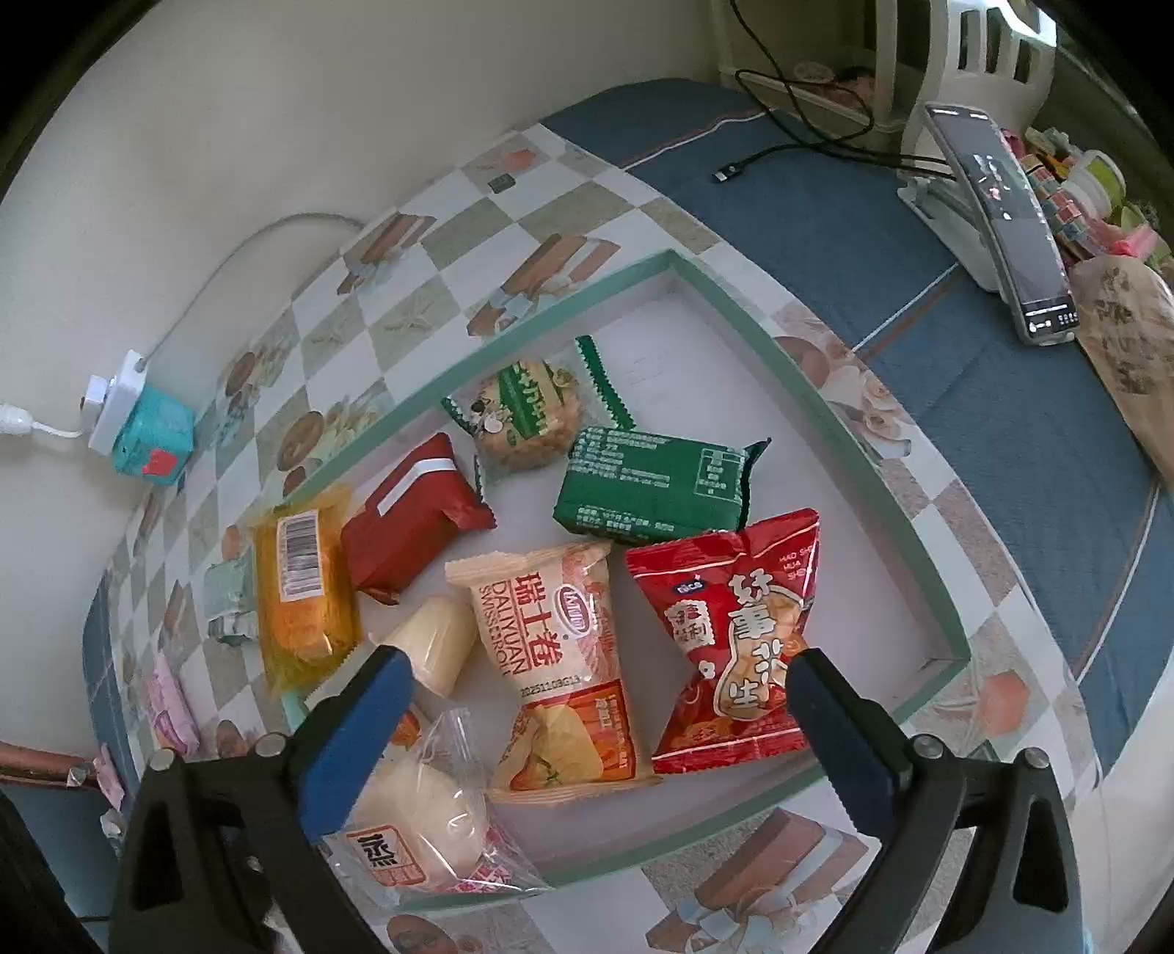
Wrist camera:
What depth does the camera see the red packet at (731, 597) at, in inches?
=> 5.6 inches.
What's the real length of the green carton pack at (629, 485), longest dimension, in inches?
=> 2.8 inches, roughly.
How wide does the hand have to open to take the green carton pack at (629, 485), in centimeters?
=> Looks like 4.1 centimeters.
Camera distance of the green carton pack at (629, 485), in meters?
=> Approximately 0.171 meters.
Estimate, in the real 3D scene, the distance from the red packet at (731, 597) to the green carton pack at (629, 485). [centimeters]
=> roughly 5.8 centimeters
